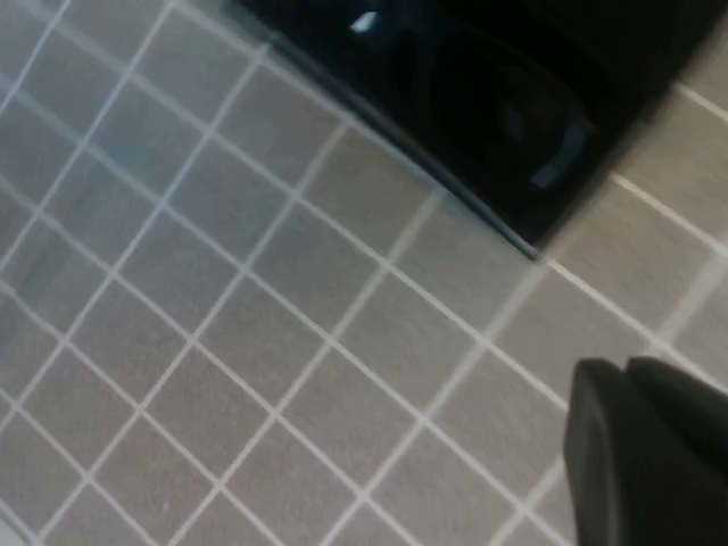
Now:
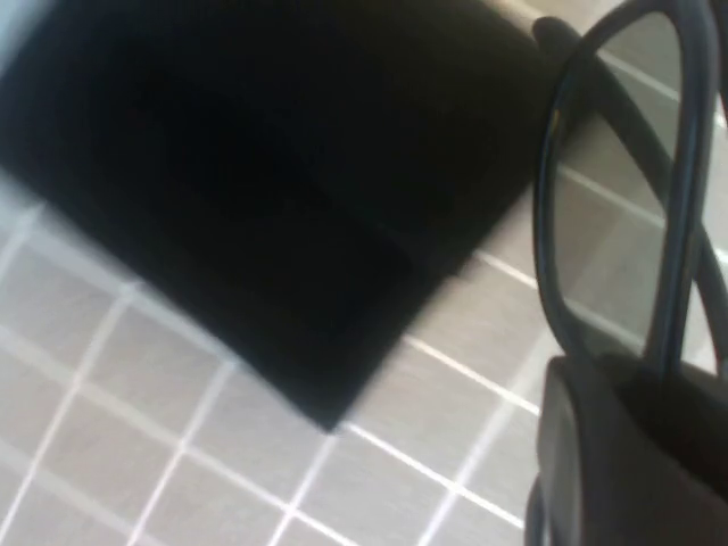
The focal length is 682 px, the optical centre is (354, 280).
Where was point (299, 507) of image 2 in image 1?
[494, 338]
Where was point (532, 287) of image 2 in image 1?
out of view
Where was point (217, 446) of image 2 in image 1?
[417, 270]
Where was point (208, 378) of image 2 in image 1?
[418, 203]
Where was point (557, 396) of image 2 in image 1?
on the gripper
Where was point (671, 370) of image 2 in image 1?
on the gripper
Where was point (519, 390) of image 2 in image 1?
out of view
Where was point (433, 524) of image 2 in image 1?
hidden
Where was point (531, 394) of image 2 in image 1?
out of view
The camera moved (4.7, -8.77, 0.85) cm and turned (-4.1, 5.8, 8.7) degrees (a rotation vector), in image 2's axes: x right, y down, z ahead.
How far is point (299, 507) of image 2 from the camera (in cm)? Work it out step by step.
In image 1: (494, 338)
Lens distortion: small
Corrected for the turn = (494, 338) rotated by (4.1, -5.8, -8.7) degrees = (427, 272)
Disparity in y = 272 - 507 = -235 px
Pixels from centre = 272 - 280 = -8 px
Depth = (focal length × move down - pixels from centre × move ahead) / disparity = (682 × (-8.77) - (-8) × 0.85) / (-235) = (-5981.14 - (-6.8)) / (-235) = -5974.34 / (-235) = 25.4 cm
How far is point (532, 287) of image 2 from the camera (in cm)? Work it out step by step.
In image 1: out of view, so can't triangulate
Depth by eye ≈ 24.5 cm
